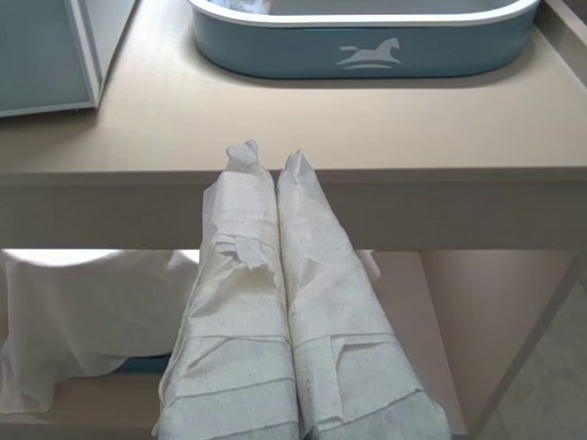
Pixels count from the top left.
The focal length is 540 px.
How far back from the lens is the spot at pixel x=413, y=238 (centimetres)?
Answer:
About 49.6 centimetres
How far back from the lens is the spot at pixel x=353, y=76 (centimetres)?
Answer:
About 52.1 centimetres
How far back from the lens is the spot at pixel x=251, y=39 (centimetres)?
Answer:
About 49.9 centimetres
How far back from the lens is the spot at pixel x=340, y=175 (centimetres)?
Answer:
About 43.5 centimetres
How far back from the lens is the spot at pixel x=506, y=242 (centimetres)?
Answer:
About 51.3 centimetres
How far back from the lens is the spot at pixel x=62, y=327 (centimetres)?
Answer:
About 73.7 centimetres
